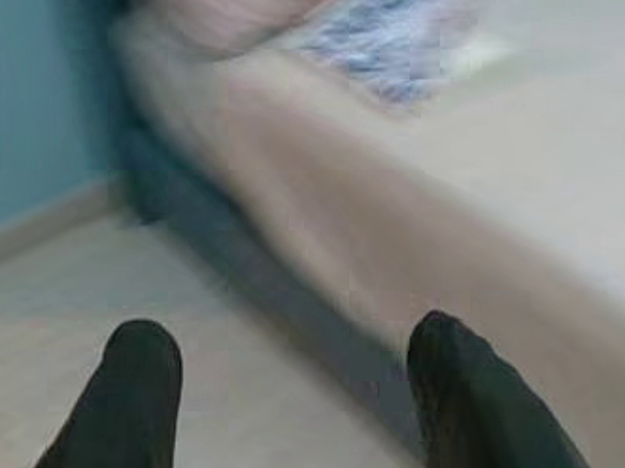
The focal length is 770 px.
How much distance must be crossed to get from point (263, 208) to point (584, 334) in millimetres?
383

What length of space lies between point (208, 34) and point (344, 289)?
12.57 inches

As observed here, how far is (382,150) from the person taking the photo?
0.724m

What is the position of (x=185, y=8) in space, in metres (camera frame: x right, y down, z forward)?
(-0.141, -0.250, 0.853)

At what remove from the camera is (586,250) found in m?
0.610

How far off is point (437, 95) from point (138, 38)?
1.358 feet

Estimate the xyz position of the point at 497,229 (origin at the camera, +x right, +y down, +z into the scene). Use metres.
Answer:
(0.148, -0.003, 0.641)

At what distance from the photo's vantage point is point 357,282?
798 millimetres

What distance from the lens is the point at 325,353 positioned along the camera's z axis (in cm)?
95.8

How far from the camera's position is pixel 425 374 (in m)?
0.097

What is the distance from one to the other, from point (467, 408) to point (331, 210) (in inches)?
27.71

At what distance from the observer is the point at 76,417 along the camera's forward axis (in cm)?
7.6

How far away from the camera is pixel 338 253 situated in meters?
0.802

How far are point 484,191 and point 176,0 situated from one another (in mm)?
415

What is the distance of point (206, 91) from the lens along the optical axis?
0.882m

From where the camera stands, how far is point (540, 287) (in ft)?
2.026

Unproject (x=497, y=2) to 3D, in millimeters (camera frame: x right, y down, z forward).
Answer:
(205, -258, 894)
